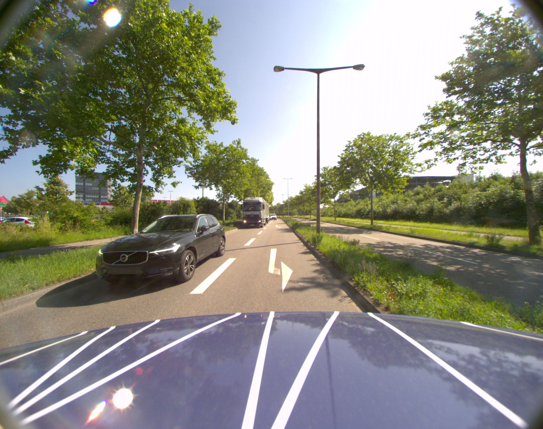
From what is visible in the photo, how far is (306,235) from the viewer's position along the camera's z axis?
1185 centimetres

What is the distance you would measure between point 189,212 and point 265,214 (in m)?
10.9

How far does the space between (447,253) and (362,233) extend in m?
8.71

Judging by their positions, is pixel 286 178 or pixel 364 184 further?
pixel 286 178

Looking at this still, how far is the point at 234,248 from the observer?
9.93 meters

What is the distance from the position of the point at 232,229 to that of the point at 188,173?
8.39m

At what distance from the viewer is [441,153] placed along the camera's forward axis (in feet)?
39.7

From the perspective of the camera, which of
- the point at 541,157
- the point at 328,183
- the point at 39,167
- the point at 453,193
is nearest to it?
the point at 39,167

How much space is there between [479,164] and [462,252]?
6825 millimetres

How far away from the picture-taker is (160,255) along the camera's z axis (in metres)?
3.97

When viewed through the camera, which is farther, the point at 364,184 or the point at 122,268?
the point at 364,184

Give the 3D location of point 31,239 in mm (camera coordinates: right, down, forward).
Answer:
(-13574, 1289, 10746)

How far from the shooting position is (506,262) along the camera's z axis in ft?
22.8

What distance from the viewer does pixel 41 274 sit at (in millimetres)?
4575

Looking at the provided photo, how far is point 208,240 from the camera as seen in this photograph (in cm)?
595

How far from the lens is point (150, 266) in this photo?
12.4ft

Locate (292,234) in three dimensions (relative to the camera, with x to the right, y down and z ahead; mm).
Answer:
(1640, 1462, 15860)

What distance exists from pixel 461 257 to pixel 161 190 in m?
14.7

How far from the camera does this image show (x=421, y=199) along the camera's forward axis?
33999 mm

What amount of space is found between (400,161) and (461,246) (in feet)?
47.3

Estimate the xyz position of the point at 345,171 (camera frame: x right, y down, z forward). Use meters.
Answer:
(8.38, -5.23, 21.86)

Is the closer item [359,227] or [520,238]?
[520,238]

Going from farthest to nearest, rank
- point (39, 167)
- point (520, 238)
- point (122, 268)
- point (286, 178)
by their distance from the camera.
1. point (286, 178)
2. point (520, 238)
3. point (39, 167)
4. point (122, 268)
